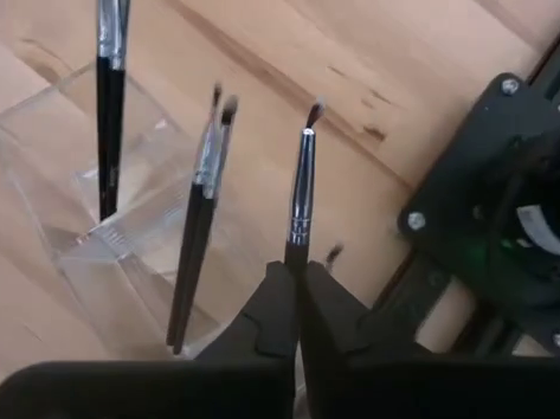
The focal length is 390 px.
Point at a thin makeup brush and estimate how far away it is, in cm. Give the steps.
Location: (226, 126)
Opposite edges: (177, 354), (231, 96)
Size in pixels = √((231 − 177)² + (354 − 96)²) = 264 px
True size ≈ 15.4 cm
Depth = focal length × true size / size in pixels = 390 × 15.4 / 264 = 22.8 cm
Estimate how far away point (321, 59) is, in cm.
24.8
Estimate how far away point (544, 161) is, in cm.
17.2
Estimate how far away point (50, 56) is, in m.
0.23
